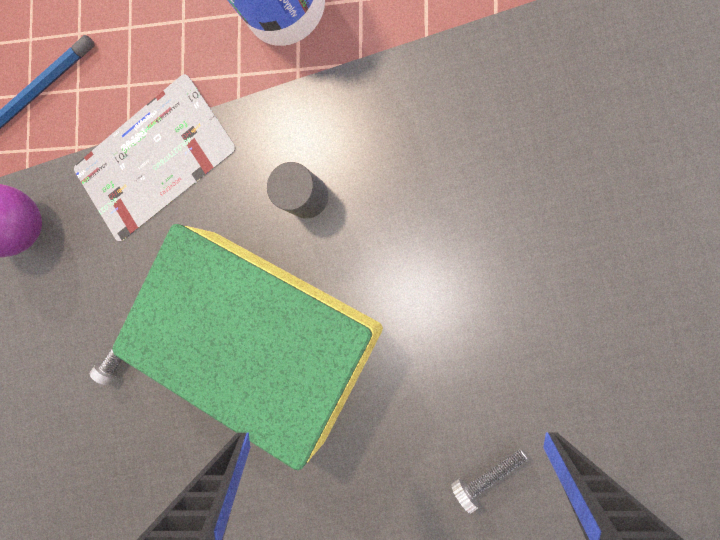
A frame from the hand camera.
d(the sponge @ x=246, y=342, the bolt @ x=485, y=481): 0.124m.
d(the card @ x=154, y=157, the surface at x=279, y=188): 0.091m.
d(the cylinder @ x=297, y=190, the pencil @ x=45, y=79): 0.180m.
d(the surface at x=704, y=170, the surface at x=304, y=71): 0.195m.
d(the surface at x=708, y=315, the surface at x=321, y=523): 0.204m.
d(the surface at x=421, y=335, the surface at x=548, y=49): 0.148m.
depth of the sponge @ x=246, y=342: 0.211m.
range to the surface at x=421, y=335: 0.232m.
